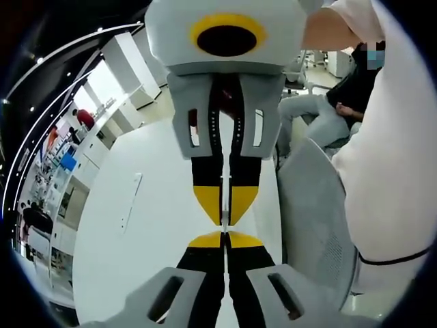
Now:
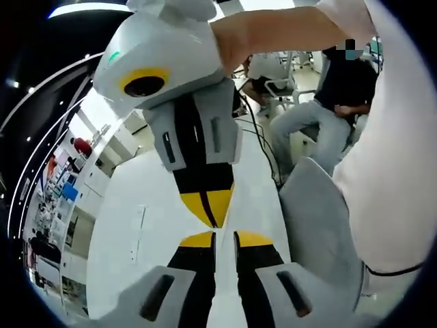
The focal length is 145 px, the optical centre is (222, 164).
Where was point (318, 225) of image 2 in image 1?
[313, 208]
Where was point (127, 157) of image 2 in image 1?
[129, 130]
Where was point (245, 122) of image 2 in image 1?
hidden
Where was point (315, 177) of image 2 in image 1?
[314, 158]
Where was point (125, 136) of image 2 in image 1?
[129, 110]
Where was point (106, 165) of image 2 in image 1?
[107, 137]
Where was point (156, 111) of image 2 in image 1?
moved
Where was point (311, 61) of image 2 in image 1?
[326, 61]
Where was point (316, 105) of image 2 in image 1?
[323, 99]
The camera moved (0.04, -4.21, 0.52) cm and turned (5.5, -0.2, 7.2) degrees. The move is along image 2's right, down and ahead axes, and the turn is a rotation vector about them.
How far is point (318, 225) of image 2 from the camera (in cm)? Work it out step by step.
Match in image 1: (313, 208)
Lens distortion: too large to triangulate
Estimated depth ≈ 25.4 cm
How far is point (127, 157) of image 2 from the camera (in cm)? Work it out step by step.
Match in image 1: (129, 130)
Lens distortion: too large to triangulate
Estimated depth ≈ 260.3 cm
